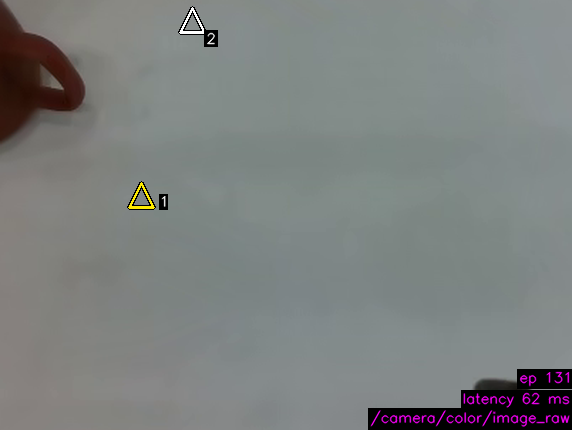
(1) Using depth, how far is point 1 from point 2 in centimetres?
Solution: approximately 14.6 centimetres
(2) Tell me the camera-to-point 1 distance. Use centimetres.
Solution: approximately 55.8 centimetres
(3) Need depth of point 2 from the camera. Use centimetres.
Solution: approximately 62.5 centimetres
